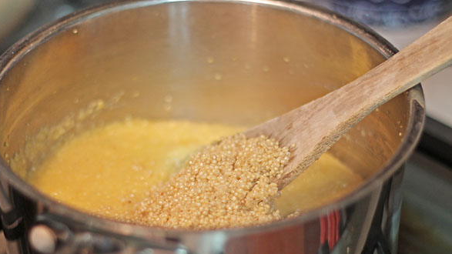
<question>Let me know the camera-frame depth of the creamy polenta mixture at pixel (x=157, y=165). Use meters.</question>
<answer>Somewhere near 0.414 m.</answer>
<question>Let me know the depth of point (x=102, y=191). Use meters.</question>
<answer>Somewhere near 0.395 m.</answer>
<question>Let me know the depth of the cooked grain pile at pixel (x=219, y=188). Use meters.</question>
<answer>Somewhere near 0.344 m.</answer>
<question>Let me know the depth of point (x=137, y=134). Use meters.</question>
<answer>Somewhere near 0.434 m.</answer>
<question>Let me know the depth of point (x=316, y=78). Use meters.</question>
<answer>Somewhere near 0.401 m.</answer>
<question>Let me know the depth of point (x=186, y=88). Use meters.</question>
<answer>Somewhere near 0.431 m.</answer>
